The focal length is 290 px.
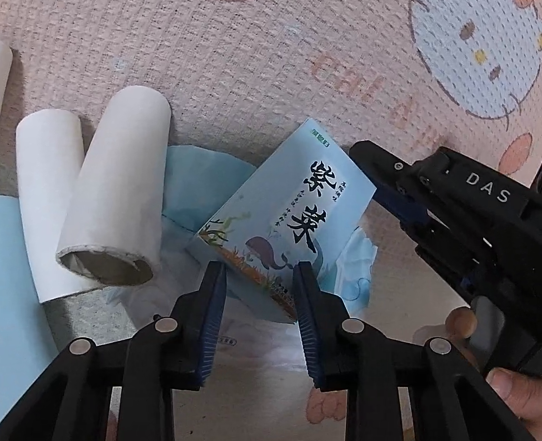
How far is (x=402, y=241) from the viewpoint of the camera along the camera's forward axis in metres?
0.268

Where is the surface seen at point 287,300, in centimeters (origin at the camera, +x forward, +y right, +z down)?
(13.0, 0.8, 3.6)

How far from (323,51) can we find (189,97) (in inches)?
3.19

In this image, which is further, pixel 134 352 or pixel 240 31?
pixel 240 31

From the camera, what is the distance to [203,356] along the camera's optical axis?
7.7 centimetres

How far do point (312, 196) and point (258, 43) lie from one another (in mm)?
86

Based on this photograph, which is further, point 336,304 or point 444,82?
point 444,82

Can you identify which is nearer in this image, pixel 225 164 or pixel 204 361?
pixel 204 361

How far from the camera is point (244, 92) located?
6.04 inches

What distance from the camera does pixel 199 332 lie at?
3.22 inches

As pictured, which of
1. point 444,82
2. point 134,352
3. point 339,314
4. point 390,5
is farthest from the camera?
point 444,82

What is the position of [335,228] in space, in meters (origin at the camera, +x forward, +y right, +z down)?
(0.148, 0.033, 0.004)

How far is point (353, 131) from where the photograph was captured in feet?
0.601

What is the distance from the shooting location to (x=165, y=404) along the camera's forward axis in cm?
5.7

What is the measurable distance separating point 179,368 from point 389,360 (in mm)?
55

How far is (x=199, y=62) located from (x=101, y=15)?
6.1cm

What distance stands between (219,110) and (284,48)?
51mm

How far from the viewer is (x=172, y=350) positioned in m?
0.075

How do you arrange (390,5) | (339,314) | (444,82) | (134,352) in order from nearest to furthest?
(134,352) < (339,314) < (390,5) < (444,82)

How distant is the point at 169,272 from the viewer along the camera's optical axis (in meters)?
0.147

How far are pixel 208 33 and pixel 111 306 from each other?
165 millimetres

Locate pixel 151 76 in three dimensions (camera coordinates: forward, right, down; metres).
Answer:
(0.132, -0.064, -0.075)

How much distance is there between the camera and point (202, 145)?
16.9 centimetres
